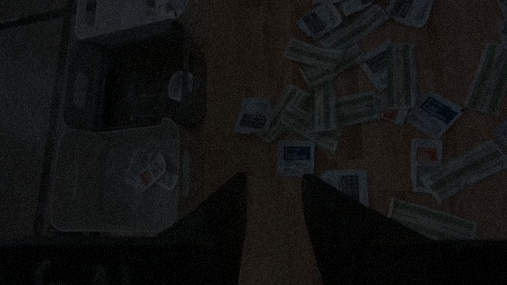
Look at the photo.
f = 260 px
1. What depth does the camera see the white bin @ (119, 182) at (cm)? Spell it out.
forty-one centimetres
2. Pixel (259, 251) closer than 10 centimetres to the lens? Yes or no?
no
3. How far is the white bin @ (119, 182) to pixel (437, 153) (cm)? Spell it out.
forty-five centimetres
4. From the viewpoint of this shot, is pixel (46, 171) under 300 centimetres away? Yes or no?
yes
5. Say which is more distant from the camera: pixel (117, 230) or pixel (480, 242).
pixel (117, 230)
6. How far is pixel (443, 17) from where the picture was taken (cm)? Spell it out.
thirty-two centimetres
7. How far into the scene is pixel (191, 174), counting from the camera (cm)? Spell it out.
thirty-four centimetres
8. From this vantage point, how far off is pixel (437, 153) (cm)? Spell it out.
thirty centimetres
